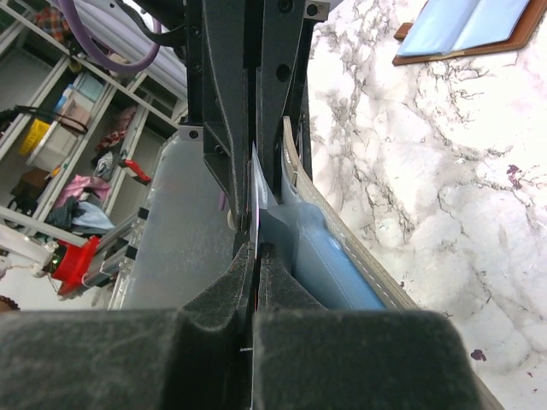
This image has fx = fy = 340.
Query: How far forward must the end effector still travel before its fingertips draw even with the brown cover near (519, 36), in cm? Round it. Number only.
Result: 25
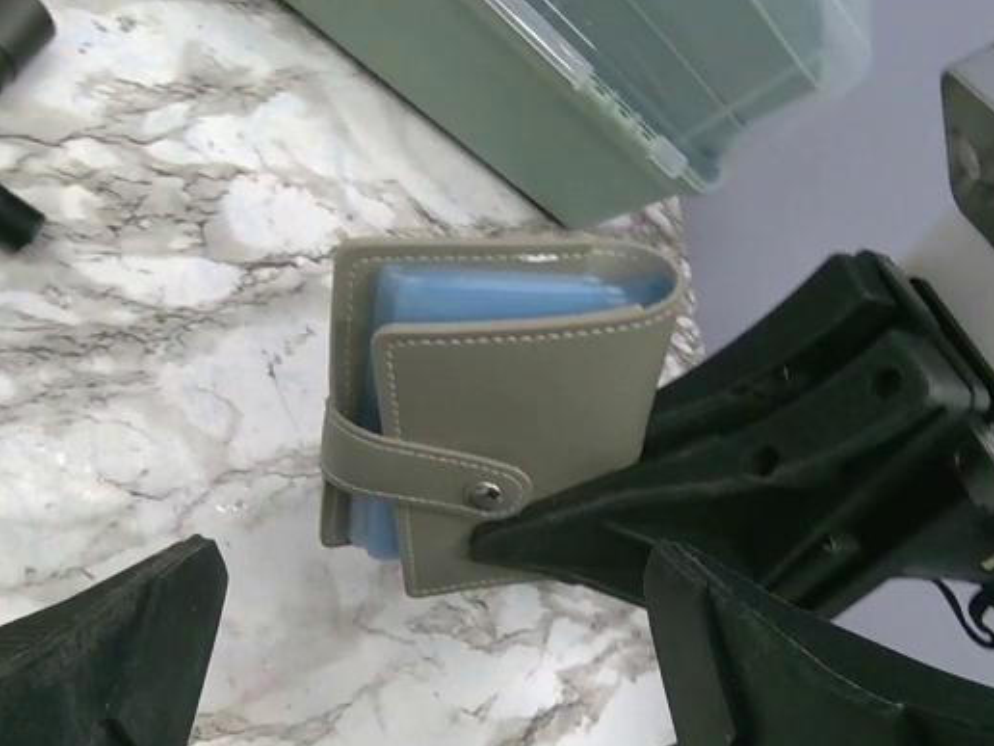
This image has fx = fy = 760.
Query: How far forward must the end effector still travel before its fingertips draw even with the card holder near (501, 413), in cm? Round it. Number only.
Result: 4
